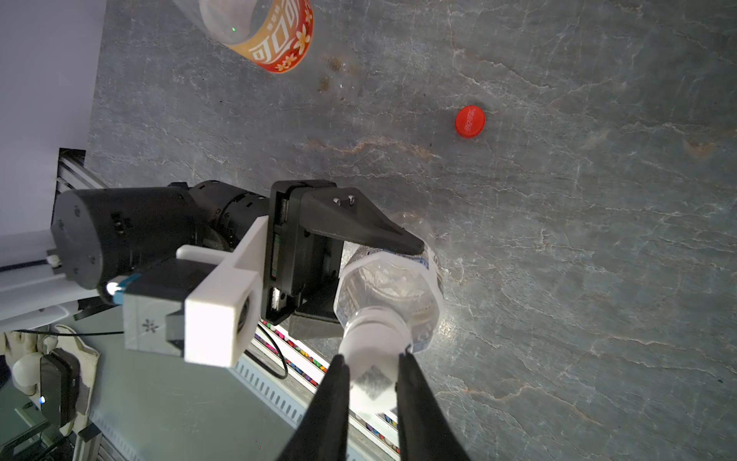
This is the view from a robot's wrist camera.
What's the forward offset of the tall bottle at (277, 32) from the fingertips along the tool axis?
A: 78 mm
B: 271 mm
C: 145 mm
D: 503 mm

C

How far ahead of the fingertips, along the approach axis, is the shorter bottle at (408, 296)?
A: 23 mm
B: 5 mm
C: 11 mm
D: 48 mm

D

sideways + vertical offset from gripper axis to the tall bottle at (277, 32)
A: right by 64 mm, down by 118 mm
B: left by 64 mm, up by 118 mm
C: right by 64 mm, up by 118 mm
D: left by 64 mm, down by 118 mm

B

